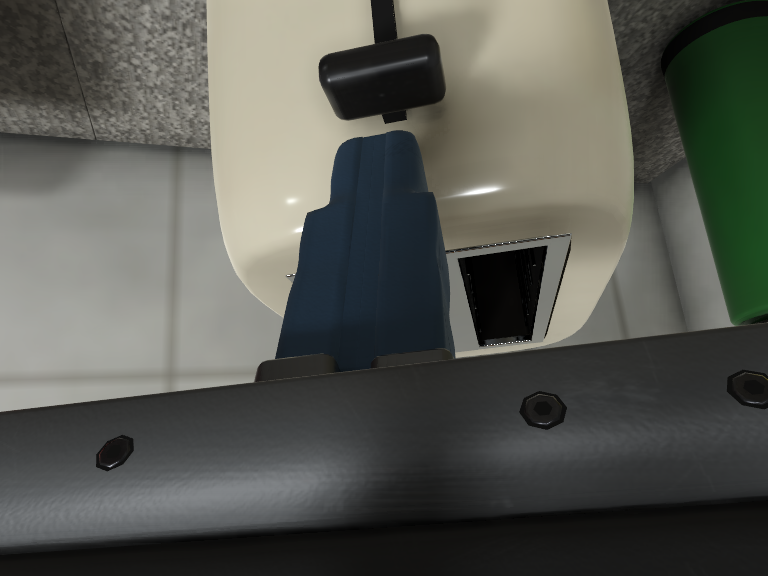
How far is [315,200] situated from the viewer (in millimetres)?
187

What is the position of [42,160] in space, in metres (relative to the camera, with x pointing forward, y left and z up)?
(0.446, 0.259, 0.097)

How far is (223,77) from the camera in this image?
20.9cm

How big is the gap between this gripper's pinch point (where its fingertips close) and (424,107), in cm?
4.2

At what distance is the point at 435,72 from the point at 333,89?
0.092ft

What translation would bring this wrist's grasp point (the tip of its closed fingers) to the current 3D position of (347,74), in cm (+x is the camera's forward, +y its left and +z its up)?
(0.6, 1.0, 2.6)

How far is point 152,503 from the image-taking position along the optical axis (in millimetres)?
64

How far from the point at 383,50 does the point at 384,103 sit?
1.6cm

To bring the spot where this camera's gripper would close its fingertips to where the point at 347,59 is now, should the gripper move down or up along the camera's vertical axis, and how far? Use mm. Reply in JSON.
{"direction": "up", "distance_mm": 31}

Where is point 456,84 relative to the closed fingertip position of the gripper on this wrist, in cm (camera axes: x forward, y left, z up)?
(3.1, -2.3, 3.2)

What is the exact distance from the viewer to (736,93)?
0.352 metres

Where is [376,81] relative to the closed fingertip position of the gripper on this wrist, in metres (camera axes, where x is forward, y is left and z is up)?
(0.008, 0.002, 0.025)

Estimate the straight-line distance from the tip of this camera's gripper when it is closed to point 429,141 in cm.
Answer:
3.6

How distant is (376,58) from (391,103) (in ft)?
0.051

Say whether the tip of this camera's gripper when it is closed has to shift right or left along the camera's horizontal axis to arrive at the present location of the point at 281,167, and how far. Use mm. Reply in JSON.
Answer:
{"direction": "left", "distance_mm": 33}

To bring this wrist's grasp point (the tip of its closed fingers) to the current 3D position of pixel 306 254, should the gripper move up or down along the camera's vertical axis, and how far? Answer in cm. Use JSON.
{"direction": "down", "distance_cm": 2.4}

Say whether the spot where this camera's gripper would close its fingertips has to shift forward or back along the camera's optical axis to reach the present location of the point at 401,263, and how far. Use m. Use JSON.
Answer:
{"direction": "back", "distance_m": 0.046}

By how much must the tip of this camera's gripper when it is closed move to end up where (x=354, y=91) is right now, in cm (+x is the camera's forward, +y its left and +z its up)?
(1.1, 0.8, 2.3)

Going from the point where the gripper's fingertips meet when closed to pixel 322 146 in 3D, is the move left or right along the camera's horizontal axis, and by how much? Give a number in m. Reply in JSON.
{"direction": "left", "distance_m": 0.019}

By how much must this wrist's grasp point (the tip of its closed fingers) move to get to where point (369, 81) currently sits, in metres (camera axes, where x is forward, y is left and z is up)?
(0.008, 0.004, 0.025)
